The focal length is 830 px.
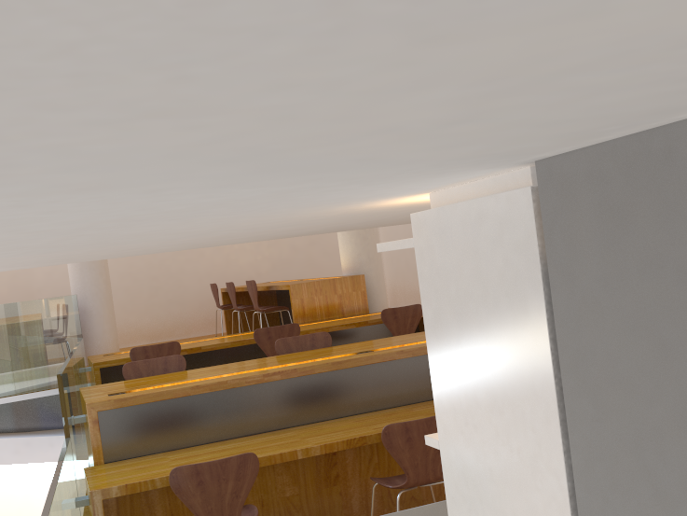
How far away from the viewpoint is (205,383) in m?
4.28

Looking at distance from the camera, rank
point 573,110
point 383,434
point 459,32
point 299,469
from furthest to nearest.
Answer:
point 299,469 → point 383,434 → point 573,110 → point 459,32

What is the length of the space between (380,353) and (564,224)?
372 cm

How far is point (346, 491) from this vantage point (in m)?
4.46

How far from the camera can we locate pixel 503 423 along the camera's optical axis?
3.71 feet

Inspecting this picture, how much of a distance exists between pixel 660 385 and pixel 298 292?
697 cm

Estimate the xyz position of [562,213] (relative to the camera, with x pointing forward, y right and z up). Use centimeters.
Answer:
(95, 25, 5)

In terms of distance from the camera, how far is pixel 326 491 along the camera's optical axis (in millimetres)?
4422

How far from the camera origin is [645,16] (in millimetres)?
362

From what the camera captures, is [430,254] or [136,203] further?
[430,254]

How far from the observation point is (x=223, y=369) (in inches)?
188

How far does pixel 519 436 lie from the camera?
110cm

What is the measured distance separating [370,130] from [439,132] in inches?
3.1

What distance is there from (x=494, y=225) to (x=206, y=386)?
3.37m

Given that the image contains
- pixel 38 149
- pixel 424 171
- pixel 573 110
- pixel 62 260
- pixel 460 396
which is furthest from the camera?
pixel 62 260

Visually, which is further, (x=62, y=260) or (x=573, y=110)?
(x=62, y=260)

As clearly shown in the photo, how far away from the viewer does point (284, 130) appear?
0.53m

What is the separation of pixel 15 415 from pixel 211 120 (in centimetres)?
725

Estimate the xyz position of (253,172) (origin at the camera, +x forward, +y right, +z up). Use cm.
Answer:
(73, -8, 8)

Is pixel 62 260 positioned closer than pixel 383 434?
Yes

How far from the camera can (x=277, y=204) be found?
1142 millimetres

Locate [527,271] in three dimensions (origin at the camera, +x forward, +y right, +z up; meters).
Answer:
(1.04, 0.23, -0.02)

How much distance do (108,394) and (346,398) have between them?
128 cm
